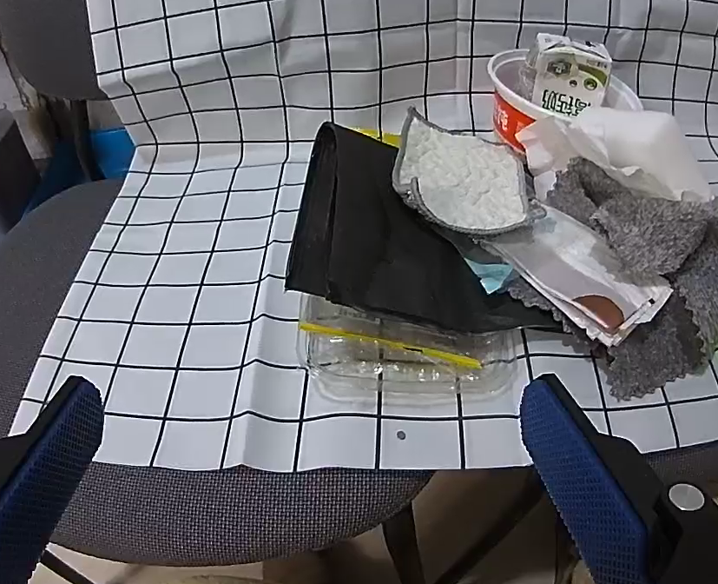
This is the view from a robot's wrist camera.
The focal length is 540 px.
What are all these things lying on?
A white cloth with black grid lines
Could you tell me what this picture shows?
A pile of used-looking items, including a folded black sheet, a clear plastic container, grey cloths, a red and white tub and a small carton, sits on a checked cloth between two blue gripper fingers.
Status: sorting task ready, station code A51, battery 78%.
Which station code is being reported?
The station code is A51.
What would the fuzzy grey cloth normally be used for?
Wiping and cleaning
Which is nearer to us in this shot, the milk carton @ (x=565, y=76) or the grey rag @ (x=652, y=251)? Use a full sentence.
Looking at the milk carton @ (x=565, y=76) and the grey rag @ (x=652, y=251), what sits nearer the lens is the grey rag.
The milk carton @ (x=565, y=76) and the point at (x=40, y=514): distance? A rough figure will do. Use a full sentence.
The actual distance between the milk carton @ (x=565, y=76) and the point at (x=40, y=514) is close to 488 mm.
